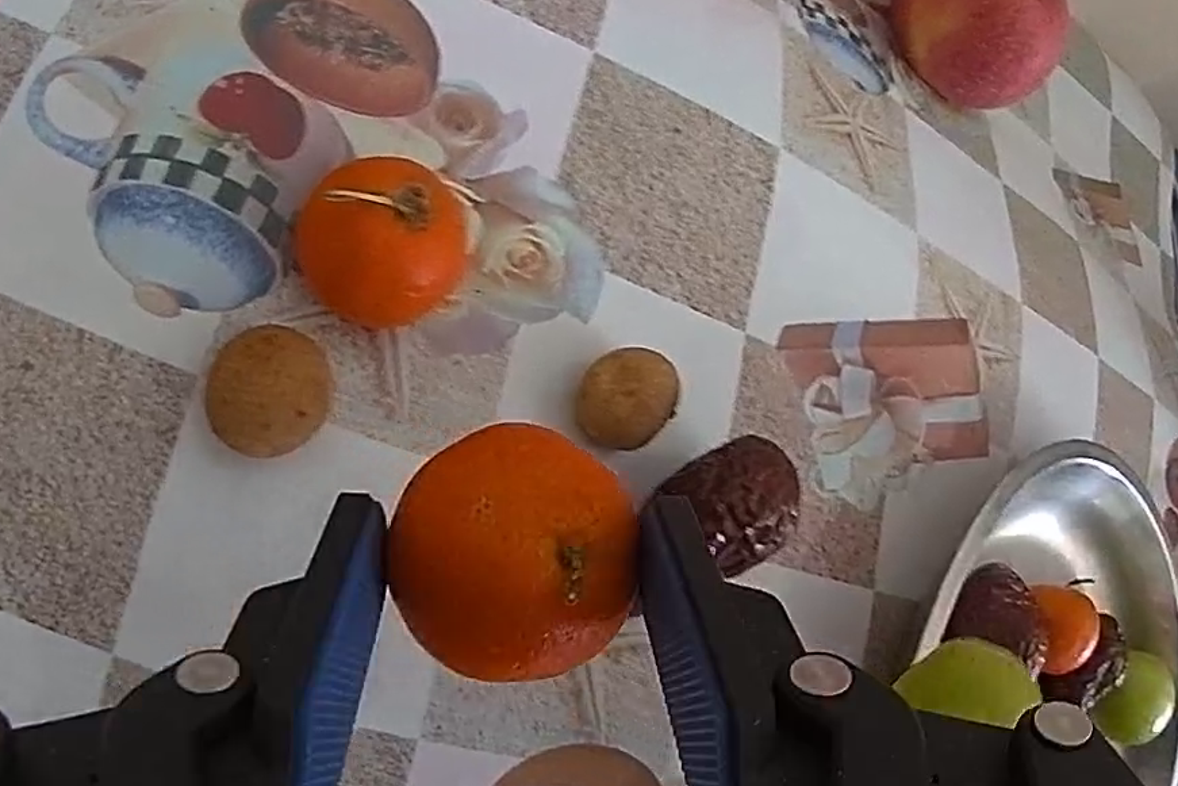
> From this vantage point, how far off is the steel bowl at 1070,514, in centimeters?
The z-distance from the camera to the steel bowl at 1070,514 is 25.8 cm.
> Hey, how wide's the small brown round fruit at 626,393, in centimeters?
Width-wise, the small brown round fruit at 626,393 comes in at 2.4 cm.
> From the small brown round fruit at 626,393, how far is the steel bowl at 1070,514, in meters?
The actual distance between the small brown round fruit at 626,393 and the steel bowl at 1070,514 is close to 0.214 m.
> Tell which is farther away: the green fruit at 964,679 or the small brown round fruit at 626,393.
Of the two, the green fruit at 964,679 and the small brown round fruit at 626,393, the farther is the small brown round fruit.
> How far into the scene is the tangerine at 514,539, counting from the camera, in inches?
The tangerine at 514,539 is at a depth of 4.3 in.
